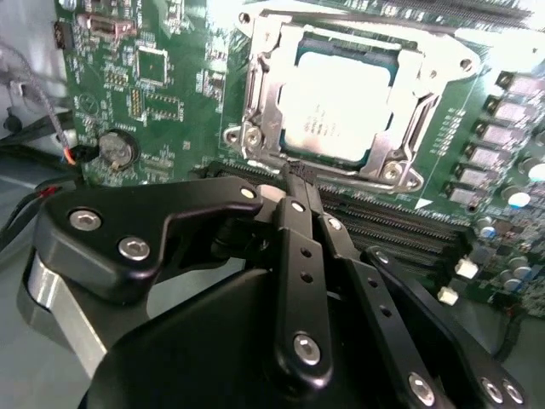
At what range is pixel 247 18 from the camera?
0.145 metres

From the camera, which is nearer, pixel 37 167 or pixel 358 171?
pixel 358 171

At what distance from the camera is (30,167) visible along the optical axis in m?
0.231

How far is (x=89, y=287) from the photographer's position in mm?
70

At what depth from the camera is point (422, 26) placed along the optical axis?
0.430ft

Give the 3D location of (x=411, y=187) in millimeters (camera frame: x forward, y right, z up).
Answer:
(167, 70, 7)

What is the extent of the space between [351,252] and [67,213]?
84 mm

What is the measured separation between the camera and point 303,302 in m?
0.075

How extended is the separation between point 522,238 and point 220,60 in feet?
0.567

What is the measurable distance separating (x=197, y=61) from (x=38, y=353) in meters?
0.142

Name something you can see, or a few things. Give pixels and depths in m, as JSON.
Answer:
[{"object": "cpu cover", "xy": [260, 95], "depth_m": 0.155}]

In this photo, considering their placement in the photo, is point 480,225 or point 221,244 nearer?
point 221,244

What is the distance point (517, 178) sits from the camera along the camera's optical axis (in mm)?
153

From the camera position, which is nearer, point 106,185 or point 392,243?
point 392,243

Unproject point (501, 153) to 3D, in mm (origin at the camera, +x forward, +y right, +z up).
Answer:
(148, 102, 21)

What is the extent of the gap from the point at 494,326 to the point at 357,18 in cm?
17.4

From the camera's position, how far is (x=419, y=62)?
135 millimetres

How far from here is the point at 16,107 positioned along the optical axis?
0.220 metres
